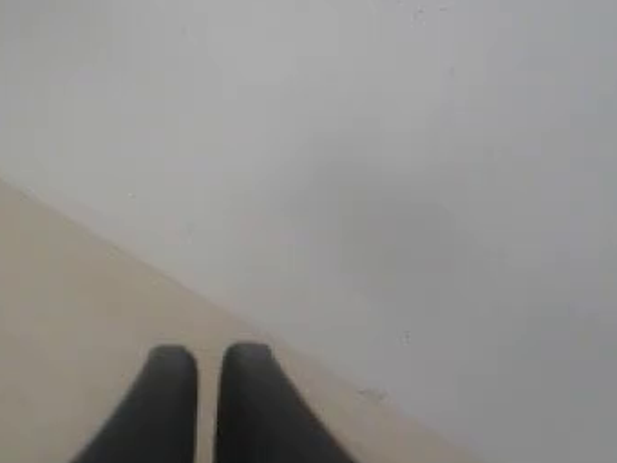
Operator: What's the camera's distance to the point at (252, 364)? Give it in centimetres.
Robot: 10.9
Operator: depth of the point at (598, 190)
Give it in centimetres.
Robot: 70.0
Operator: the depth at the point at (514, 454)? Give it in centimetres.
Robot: 82.1
